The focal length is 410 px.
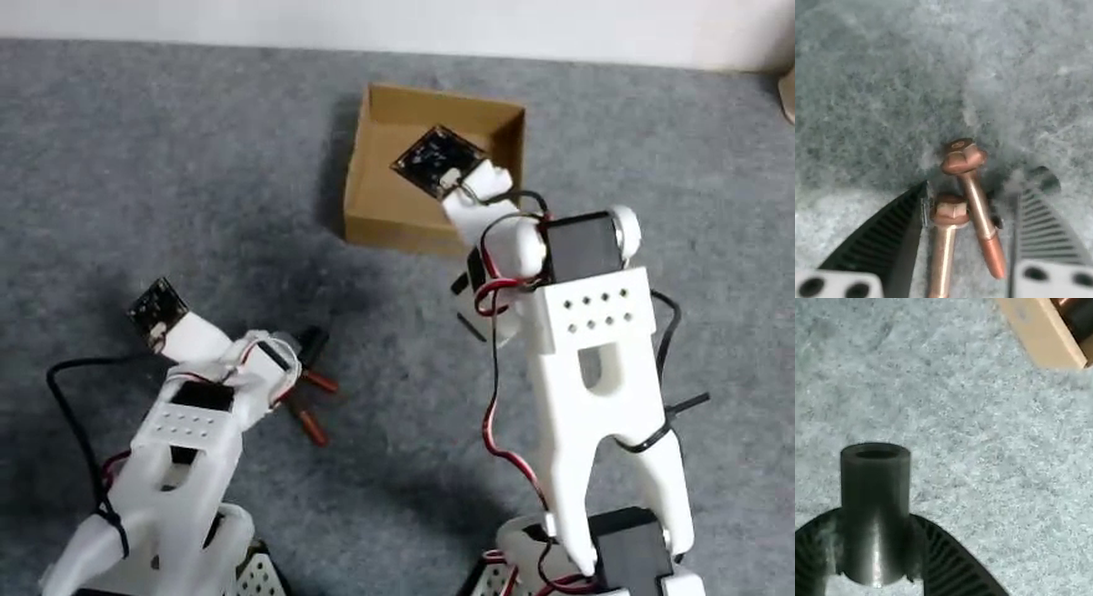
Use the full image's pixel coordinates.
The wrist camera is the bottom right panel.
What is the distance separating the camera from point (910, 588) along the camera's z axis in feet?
0.91

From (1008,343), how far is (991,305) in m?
0.03

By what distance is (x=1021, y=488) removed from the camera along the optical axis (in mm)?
281

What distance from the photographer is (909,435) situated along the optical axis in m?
0.26

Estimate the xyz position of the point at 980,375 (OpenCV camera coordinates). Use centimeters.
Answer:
(2.2, -4.4, 25.8)

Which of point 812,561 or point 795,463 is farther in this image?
point 795,463

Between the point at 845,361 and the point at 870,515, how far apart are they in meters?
0.15

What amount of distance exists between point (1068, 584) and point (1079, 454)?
3.68 inches

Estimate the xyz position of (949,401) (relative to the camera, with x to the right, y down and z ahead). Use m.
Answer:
(0.003, -0.028, 0.257)

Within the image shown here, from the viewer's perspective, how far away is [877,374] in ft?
0.80

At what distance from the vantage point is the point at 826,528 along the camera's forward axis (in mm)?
110

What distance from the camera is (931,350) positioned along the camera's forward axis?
0.25m

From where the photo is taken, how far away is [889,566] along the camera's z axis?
0.12 metres

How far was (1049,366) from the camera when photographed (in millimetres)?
248

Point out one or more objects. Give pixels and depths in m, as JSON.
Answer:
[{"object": "cardboard box", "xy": [1012, 298], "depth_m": 0.229}, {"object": "black sleeve", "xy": [875, 491], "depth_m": 0.107}]

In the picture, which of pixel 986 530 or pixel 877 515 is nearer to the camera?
pixel 877 515

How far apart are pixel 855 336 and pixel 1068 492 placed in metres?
0.17

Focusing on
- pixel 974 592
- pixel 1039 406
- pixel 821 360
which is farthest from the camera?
pixel 1039 406
